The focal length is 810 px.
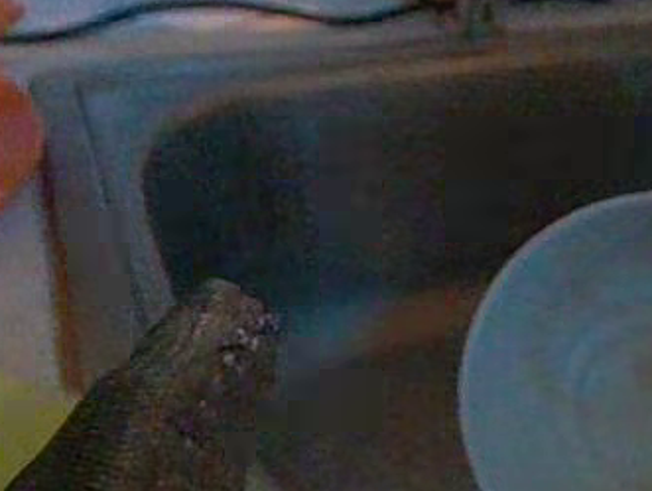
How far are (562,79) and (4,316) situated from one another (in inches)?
14.34

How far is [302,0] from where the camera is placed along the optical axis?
51.4 cm

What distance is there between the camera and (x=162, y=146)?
37.2cm

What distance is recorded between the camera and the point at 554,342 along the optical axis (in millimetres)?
324

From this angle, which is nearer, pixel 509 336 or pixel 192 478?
pixel 192 478

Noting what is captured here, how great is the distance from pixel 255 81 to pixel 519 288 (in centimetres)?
19.3

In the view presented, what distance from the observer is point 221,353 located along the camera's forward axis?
0.290 feet

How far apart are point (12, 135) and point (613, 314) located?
25.5 cm

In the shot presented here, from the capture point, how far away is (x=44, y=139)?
36.4 centimetres

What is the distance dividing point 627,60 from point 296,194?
0.781 feet

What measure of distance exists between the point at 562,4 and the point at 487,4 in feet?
0.40

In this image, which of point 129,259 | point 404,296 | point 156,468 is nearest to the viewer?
point 156,468

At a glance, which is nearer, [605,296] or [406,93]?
[605,296]

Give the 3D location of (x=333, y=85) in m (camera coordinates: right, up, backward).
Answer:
(0.005, 0.087, -0.447)

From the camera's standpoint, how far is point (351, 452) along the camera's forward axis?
1.403ft

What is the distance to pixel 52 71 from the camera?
43.1 centimetres

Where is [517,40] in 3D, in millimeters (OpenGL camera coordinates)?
(123, 132, -509)

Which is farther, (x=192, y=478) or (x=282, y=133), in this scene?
(x=282, y=133)

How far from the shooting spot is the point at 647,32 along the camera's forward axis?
53.6 cm

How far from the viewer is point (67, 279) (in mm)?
274

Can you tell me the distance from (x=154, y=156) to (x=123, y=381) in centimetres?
29.6

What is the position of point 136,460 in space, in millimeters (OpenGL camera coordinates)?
(-15, -18, -69)

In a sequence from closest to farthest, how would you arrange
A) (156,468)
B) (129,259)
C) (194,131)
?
1. (156,468)
2. (129,259)
3. (194,131)
